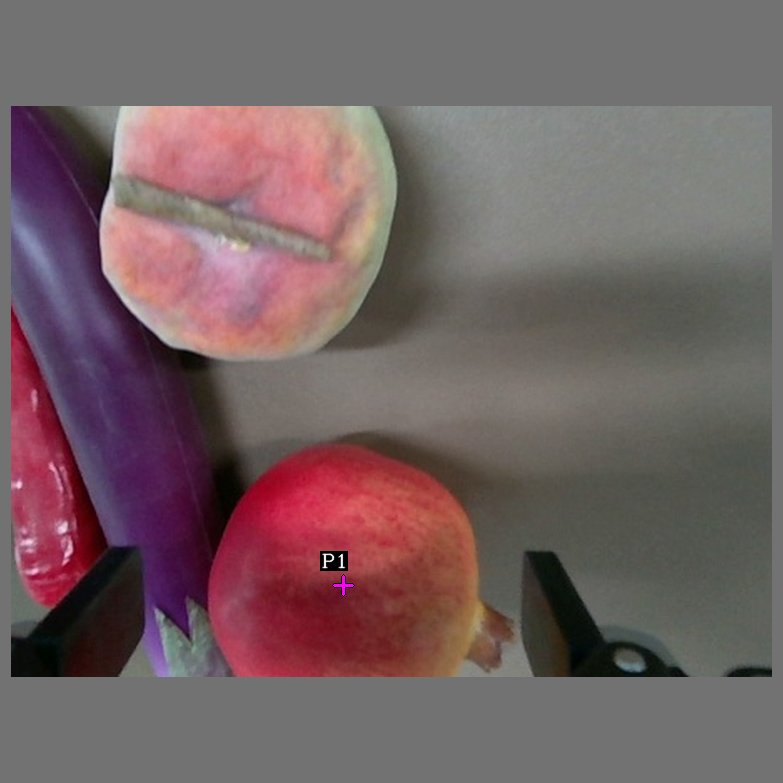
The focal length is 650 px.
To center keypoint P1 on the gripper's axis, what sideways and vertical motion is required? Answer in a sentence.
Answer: Go 0.2 centimeters to the right and 0.1 centimeters down.
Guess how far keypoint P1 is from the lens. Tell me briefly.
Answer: About 15.5 centimeters from the camera.
